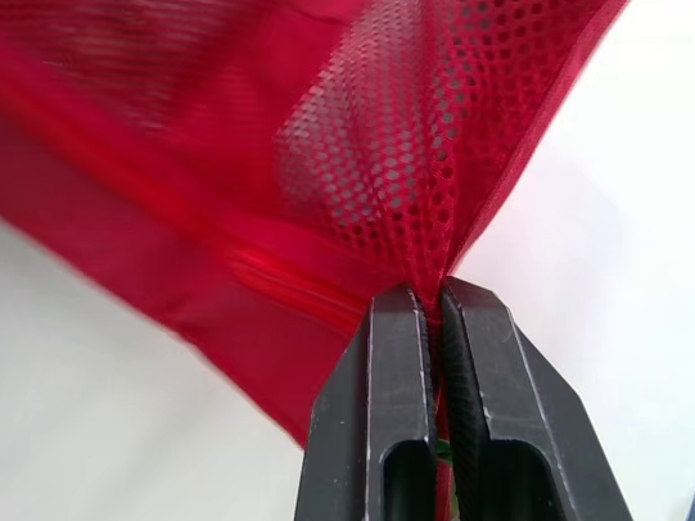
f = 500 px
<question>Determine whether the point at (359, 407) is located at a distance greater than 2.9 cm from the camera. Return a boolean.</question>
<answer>True</answer>
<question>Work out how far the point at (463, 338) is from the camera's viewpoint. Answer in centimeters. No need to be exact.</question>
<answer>7</answer>
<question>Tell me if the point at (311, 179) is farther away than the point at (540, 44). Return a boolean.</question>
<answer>True</answer>
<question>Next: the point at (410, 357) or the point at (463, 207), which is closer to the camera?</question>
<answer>point at (410, 357)</answer>
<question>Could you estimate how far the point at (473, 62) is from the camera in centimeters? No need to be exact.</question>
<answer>9</answer>
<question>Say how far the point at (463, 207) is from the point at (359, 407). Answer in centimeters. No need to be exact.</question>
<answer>5</answer>
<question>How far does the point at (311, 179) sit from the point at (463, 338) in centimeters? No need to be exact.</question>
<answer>6</answer>
